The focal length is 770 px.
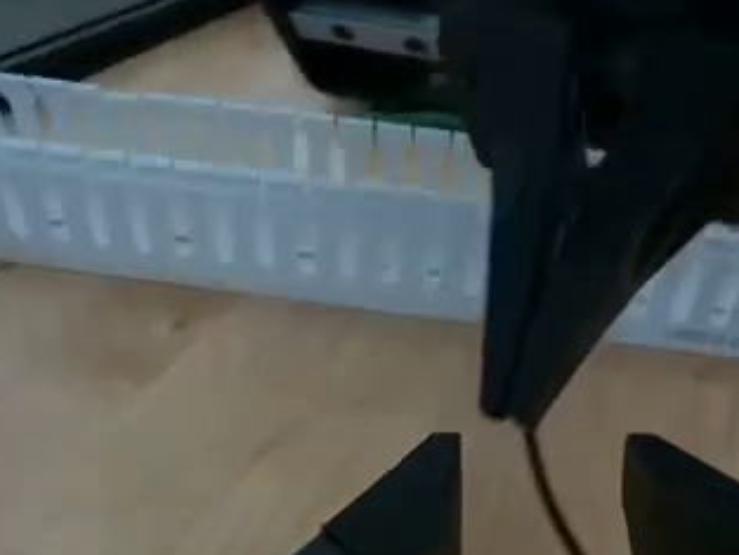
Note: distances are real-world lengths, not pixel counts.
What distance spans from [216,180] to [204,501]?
10.1 cm

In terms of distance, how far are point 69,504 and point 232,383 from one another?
0.06m

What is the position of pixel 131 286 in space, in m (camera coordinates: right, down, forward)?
(-0.081, 0.004, 0.280)

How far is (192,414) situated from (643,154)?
151 mm

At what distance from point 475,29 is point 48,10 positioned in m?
2.66

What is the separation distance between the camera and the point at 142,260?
0.28m

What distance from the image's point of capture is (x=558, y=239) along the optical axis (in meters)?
0.15

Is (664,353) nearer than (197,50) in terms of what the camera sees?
Yes

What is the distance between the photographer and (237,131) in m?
0.29

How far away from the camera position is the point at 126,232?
0.27 metres

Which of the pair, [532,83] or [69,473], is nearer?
[532,83]

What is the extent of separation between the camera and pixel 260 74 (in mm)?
439

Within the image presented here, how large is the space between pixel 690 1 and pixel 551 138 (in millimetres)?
38

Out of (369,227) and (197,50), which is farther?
(197,50)

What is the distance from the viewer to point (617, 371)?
0.25 meters

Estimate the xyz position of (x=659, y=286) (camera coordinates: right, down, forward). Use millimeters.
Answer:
(96, 3, 243)

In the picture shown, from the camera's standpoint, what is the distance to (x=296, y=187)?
0.25 metres

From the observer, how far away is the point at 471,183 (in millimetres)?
289

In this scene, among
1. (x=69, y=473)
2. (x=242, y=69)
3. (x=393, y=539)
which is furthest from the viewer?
(x=242, y=69)

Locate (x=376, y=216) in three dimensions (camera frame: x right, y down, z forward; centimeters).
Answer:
(0.3, -1.9, 24.9)

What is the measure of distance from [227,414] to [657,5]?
16.0 centimetres

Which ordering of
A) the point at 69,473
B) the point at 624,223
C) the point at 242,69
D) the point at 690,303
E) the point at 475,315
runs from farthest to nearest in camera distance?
the point at 242,69
the point at 475,315
the point at 690,303
the point at 69,473
the point at 624,223

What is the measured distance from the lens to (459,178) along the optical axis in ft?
0.95
